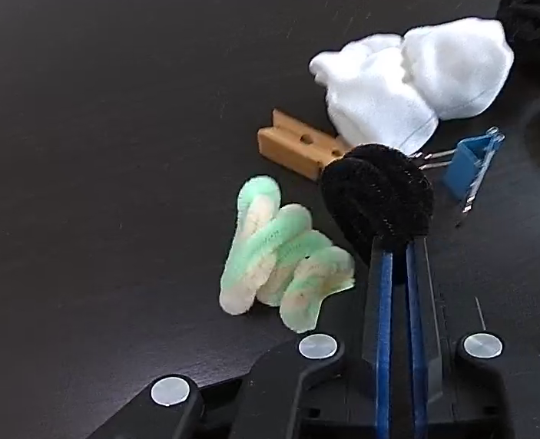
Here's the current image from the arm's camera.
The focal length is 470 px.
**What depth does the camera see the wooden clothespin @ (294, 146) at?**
roughly 16.1cm

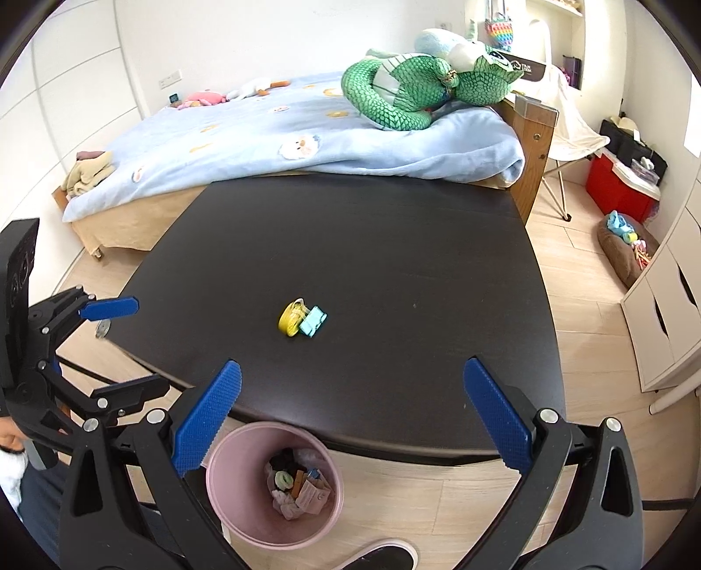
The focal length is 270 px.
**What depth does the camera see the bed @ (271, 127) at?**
roughly 63.0cm

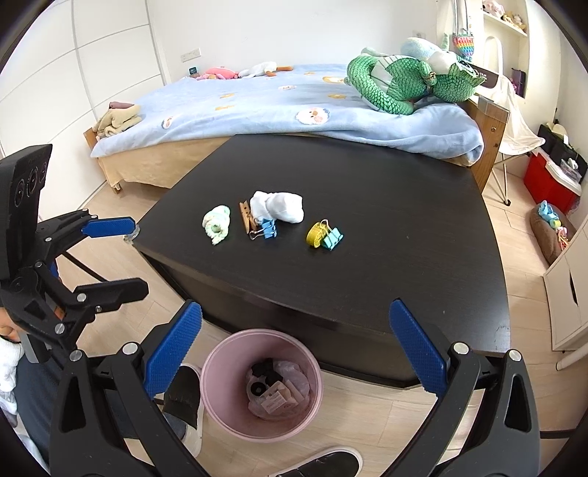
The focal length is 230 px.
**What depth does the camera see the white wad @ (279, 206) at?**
roughly 27.6cm

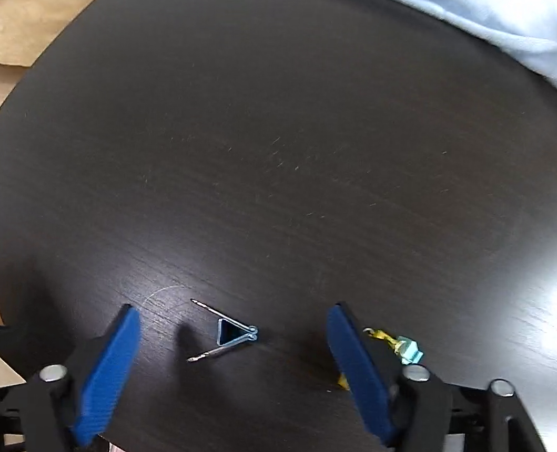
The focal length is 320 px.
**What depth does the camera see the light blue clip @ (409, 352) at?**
roughly 13.3cm

